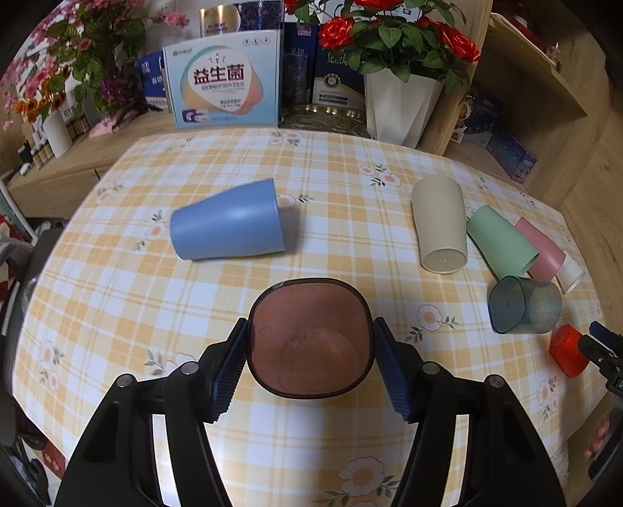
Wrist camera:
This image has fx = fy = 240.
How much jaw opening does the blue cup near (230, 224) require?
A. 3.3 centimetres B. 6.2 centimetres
B
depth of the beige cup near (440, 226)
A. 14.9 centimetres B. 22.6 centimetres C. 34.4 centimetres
B
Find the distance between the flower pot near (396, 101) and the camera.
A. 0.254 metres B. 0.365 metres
B
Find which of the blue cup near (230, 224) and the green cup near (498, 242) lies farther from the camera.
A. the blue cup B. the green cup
B
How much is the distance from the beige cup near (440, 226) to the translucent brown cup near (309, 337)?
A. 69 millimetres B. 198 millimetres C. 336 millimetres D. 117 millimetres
B
